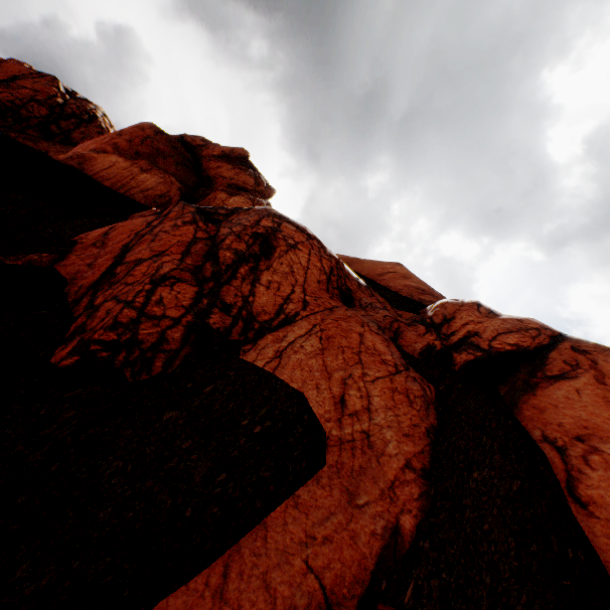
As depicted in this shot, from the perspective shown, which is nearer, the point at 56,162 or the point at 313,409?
the point at 313,409

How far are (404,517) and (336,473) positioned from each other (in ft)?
2.62

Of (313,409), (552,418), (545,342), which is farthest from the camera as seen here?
(545,342)

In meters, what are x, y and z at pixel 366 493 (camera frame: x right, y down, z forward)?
(0.66, 2.00, 3.44)

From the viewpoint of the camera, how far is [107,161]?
1797 centimetres

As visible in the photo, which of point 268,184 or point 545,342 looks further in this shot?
point 268,184

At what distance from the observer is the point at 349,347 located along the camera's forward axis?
5213 mm

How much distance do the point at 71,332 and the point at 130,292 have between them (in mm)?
947

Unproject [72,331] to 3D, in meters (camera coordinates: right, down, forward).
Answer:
(-3.37, 0.39, 4.78)

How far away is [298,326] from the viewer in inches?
217

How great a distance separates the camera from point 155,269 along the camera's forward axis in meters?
5.29

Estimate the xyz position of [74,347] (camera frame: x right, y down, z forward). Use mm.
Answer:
(-3033, 564, 4341)

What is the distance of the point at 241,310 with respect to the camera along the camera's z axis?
5427 mm

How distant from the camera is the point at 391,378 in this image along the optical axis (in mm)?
4739

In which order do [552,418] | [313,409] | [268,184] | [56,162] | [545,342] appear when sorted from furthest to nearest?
[268,184] > [56,162] > [545,342] > [552,418] > [313,409]

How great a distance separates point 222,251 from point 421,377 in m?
4.07

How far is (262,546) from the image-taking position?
295 cm

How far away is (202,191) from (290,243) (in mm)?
16417

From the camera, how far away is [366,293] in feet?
23.7

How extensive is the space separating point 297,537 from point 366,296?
16.2 ft

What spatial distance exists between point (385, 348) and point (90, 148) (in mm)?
22551

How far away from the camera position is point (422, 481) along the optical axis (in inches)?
148
